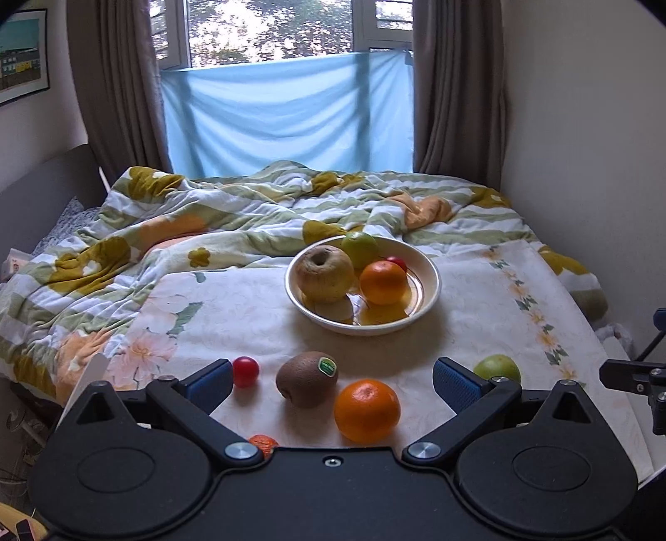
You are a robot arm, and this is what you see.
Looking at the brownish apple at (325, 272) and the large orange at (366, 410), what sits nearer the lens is the large orange.
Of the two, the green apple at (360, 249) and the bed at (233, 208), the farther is the bed.
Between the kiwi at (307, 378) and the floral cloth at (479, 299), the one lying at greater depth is the floral cloth.
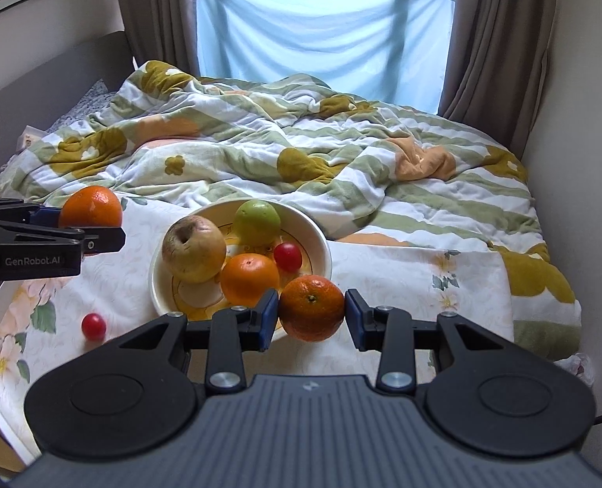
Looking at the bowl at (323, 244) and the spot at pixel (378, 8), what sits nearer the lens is the bowl at (323, 244).
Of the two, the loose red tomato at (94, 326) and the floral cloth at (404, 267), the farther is the floral cloth.
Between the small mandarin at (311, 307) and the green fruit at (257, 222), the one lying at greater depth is the green fruit.
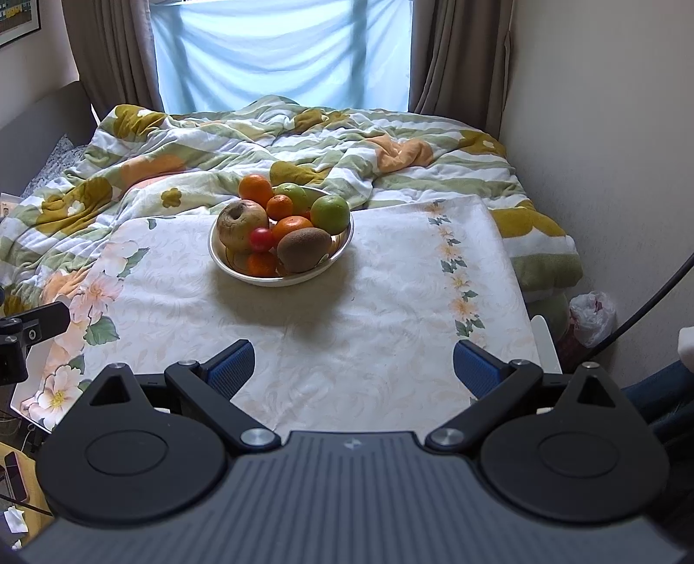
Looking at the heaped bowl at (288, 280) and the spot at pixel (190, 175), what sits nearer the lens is the heaped bowl at (288, 280).
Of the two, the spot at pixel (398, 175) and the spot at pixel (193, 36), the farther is the spot at pixel (193, 36).
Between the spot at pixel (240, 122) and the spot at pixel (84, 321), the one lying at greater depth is the spot at pixel (240, 122).
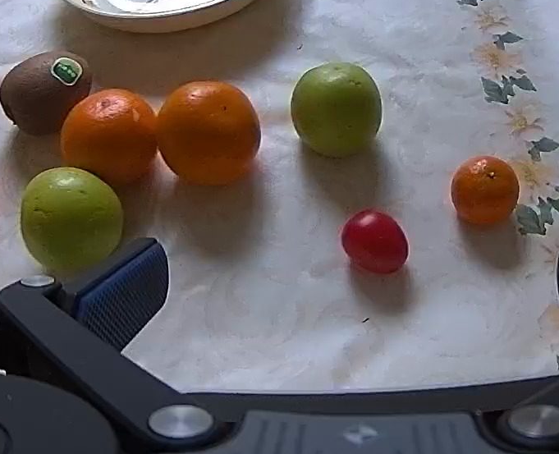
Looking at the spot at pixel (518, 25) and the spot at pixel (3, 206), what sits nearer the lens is the spot at pixel (3, 206).
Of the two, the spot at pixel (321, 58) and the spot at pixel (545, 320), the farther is the spot at pixel (321, 58).
